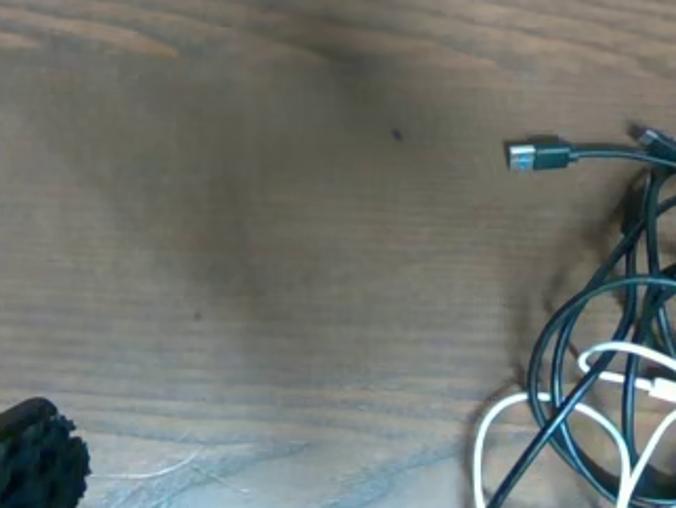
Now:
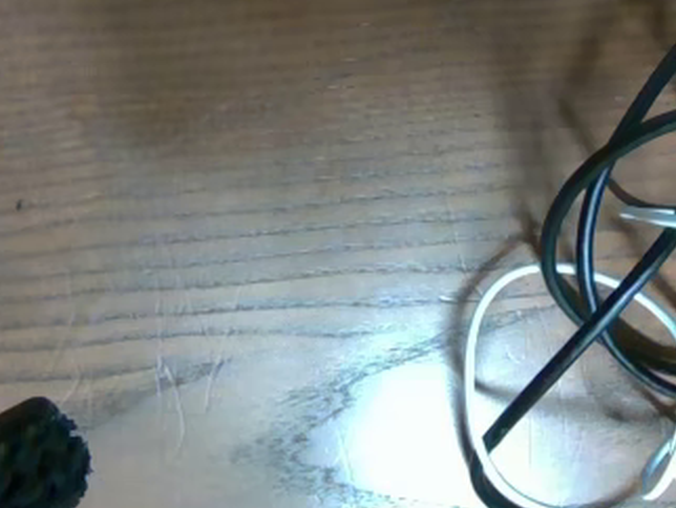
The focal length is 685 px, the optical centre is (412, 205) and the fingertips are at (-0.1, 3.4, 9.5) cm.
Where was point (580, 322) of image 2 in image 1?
[548, 423]
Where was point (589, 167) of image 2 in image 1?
[557, 315]
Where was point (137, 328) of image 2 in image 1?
[252, 411]
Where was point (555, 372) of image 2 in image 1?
[530, 455]
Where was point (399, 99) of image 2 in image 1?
[442, 280]
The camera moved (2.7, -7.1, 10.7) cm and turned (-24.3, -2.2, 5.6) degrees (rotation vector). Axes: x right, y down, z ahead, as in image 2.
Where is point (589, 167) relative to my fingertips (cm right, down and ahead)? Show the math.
Same point in image 1: (557, 315)
Lens distortion: small
With the camera's turn undone = (557, 315) rotated by (24.3, 2.2, -5.6) degrees = (585, 2)
Disparity in y = 2 − 167 = -165 px
Pixels from centre = 2 − 205 = -203 px
Depth = (focal length × move down − pixels from centre × move ahead) / disparity = (685 × (-7.1) − (-203) × 10.7) / (-165) = (-4863.5 − (-2172.1)) / (-165) = -2691.4 / (-165) = 16.3 cm
Right of the camera = (x − centre x) × depth / focal length = (589 − 412) × 16.3 / 685 = 4.2 cm
Down from the camera = (y − centre y) × depth / focal length = (167 − 205) × 16.3 / 685 = -0.9 cm
From the fingertips = (right, down, depth) − fingertips = (4.2, -0.9, 16.3) − (-0.1, 3.4, 9.5) = (4.3, -4.3, 6.8) cm
Is that point where the fingertips would close? no
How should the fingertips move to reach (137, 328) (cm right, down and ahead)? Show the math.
Same point in image 1: (252, 411)
Lens distortion: small
With the camera's turn undone = (252, 411) rotated by (24.3, 2.2, -5.6) degrees = (291, 127)
Disparity in y = 127 − 328 = -201 px
Pixels from centre = 127 − 205 = -78 px
Depth = (focal length × move down − pixels from centre × move ahead) / disparity = (685 × (-7.1) − (-78) × 10.7) / (-201) = (-4863.5 − (-834.6)) / (-201) = -4028.9 / (-201) = 20.0 cm
Right of the camera = (x − centre x) × depth / focal length = (137 − 412) × 20.0 / 685 = -8.0 cm
Down from the camera = (y − centre y) × depth / focal length = (328 − 205) × 20.0 / 685 = 3.6 cm
From the fingertips = (right, down, depth) − fingertips = (-8.0, 3.6, 20.0) − (-0.1, 3.4, 9.5) = (-7.9, 0.2, 10.5) cm
Is that point where the fingertips would close? no
